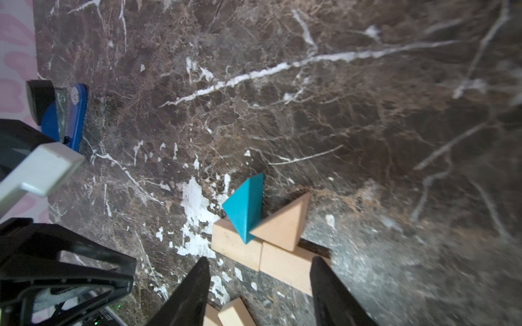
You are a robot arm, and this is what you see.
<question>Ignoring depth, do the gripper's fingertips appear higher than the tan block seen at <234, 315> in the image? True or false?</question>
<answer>true</answer>
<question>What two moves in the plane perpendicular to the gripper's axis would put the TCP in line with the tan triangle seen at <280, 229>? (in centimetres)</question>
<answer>right 1.6 cm; down 2.2 cm</answer>
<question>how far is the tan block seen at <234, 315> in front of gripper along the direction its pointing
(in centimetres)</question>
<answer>~4.5 cm</answer>
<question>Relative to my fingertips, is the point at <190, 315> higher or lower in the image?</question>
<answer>lower</answer>
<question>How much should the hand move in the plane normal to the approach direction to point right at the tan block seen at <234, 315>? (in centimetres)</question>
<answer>left 2.7 cm; down 13.5 cm</answer>
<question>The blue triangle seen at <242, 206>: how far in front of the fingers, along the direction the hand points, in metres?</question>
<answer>~0.065 m</answer>
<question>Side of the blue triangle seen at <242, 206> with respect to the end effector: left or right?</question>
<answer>left</answer>
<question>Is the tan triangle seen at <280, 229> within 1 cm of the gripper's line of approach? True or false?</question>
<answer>false</answer>
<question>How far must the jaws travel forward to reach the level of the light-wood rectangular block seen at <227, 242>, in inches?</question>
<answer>~2.9 in</answer>
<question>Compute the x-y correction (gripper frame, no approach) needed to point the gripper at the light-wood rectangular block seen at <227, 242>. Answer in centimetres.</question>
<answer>left 3.4 cm; down 6.6 cm</answer>
